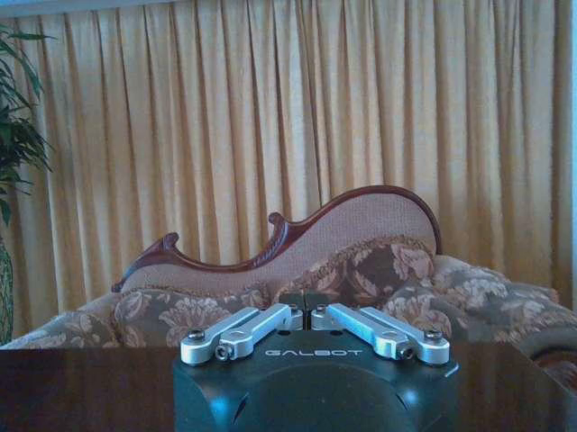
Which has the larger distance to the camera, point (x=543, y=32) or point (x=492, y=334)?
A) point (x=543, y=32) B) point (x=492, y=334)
A)
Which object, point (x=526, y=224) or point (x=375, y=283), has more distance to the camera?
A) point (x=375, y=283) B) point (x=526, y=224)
B)
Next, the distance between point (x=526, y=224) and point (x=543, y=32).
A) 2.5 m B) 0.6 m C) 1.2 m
C)
